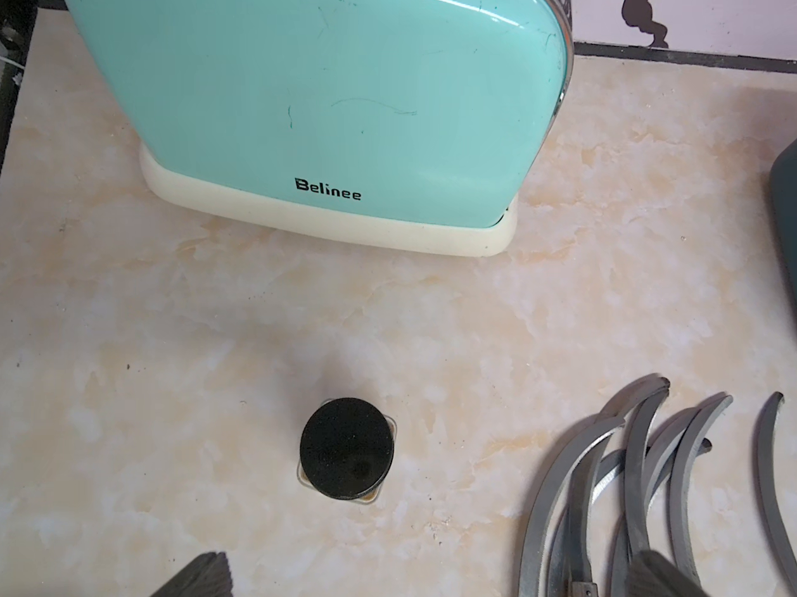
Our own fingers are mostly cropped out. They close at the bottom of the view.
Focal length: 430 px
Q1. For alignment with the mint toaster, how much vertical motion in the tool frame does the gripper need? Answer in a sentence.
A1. The up/down move of the end effector in its own frame that lines it up with the mint toaster is 9.5cm up.

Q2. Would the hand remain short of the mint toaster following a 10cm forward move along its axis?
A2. yes

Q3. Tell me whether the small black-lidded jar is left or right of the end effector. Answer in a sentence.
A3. From the hand's current position, the small black-lidded jar is to the left.

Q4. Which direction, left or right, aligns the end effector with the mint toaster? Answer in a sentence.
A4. Relative to the end effector, the mint toaster falls on the left.

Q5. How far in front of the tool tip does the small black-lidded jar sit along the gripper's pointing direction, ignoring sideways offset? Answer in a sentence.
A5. The forward distance from the fingertips along the tool axis to the small black-lidded jar is 8.6cm.

